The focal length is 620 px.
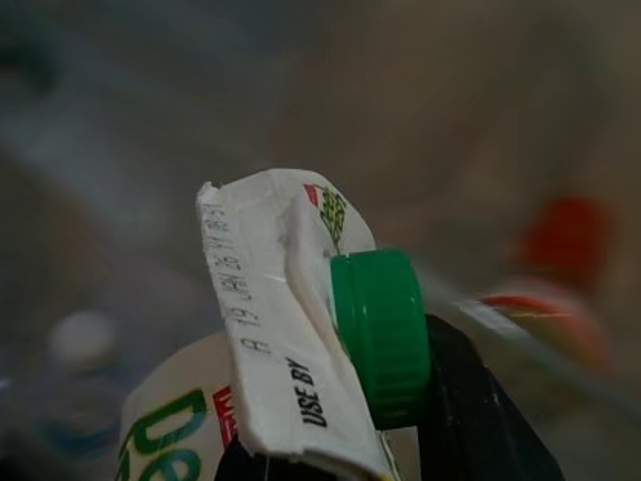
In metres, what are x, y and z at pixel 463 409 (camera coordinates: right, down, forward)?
(0.017, 0.020, 0.075)

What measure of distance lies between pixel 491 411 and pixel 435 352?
11 mm

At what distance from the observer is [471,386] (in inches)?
3.04

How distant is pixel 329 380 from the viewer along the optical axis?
0.073 meters

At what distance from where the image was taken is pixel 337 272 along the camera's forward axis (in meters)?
0.089

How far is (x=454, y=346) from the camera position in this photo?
8.3 centimetres

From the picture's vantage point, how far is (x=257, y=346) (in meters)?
0.070

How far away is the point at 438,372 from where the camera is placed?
7.9 centimetres

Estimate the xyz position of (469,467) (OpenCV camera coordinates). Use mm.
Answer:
(17, 25, 70)

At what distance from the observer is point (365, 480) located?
0.070 meters

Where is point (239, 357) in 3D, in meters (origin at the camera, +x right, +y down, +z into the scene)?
(-0.009, 0.012, 0.067)

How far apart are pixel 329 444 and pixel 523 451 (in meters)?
0.023

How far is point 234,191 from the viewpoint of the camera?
0.311ft

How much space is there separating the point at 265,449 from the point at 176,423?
0.227ft

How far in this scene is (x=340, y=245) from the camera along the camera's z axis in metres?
0.103
